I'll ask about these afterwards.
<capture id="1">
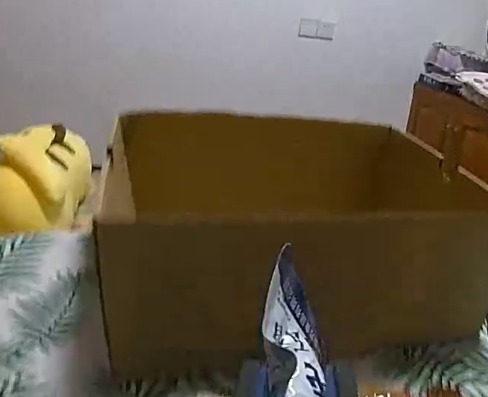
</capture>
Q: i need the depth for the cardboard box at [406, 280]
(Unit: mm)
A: approx. 298 millimeters
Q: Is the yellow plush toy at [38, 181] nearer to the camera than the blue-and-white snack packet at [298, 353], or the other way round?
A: the blue-and-white snack packet
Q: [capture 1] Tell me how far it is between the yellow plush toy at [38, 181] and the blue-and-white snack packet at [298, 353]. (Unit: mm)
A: approx. 862 millimeters
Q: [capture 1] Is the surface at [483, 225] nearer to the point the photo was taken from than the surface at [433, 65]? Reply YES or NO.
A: YES
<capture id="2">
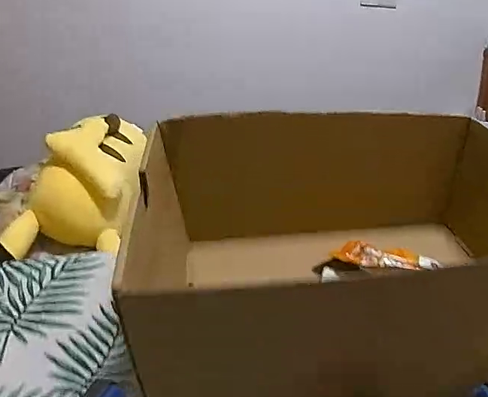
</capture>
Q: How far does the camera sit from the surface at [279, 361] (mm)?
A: approx. 217 millimeters
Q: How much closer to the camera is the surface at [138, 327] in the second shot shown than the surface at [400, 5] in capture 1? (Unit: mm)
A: 1865 millimeters
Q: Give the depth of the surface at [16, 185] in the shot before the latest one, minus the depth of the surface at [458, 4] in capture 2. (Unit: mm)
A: -1035 millimeters
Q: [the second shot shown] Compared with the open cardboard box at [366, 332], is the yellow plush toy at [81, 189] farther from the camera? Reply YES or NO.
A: YES
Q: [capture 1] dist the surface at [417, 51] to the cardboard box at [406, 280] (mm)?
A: approx. 2191 millimeters
